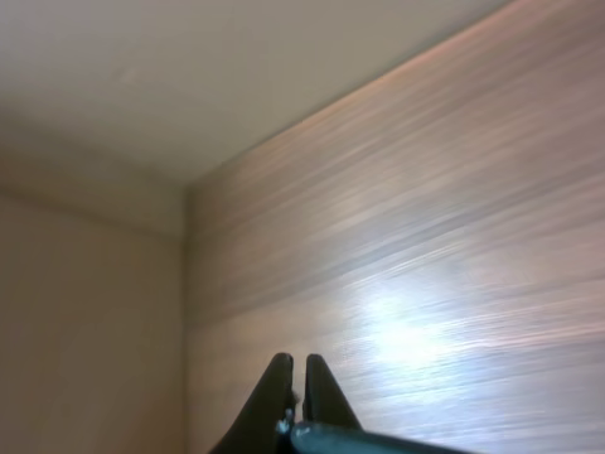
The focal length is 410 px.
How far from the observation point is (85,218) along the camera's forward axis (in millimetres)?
622

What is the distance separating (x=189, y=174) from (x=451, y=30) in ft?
1.635

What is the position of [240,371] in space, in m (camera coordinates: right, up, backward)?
(-0.094, -0.216, -0.611)

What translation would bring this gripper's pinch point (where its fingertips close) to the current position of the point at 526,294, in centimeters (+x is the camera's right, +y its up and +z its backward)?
(22.1, -3.2, -30.4)

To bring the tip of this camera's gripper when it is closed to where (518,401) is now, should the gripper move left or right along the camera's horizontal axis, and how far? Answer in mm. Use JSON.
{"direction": "right", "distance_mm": 204}

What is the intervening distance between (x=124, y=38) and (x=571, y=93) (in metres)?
0.499

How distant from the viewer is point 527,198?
41.9cm

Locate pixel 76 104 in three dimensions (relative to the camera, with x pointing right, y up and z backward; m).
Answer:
(-0.316, 0.171, -0.566)

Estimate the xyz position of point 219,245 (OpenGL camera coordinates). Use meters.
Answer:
(-0.143, -0.032, -0.710)

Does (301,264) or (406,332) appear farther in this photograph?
(301,264)

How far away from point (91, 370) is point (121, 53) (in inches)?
16.65

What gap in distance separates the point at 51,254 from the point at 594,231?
654 mm

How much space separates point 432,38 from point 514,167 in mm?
214

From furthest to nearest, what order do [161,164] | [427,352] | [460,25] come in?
[161,164] → [460,25] → [427,352]

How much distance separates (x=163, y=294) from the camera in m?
0.688

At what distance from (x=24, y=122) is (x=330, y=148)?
44.1 centimetres

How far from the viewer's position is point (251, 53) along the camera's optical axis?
526mm

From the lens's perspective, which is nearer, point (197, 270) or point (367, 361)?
point (367, 361)

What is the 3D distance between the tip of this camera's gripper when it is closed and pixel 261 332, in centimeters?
52.4

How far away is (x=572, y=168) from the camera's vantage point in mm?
399

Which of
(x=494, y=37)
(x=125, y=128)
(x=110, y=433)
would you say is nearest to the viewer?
(x=494, y=37)

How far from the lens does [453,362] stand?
16.77 inches

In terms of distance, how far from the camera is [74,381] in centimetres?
54.4

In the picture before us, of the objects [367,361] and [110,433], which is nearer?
[367,361]

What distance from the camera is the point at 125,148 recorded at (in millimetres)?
673

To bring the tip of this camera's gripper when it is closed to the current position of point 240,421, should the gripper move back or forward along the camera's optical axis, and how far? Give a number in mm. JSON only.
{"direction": "back", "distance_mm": 34}

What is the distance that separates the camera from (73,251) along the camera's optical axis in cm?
59.4
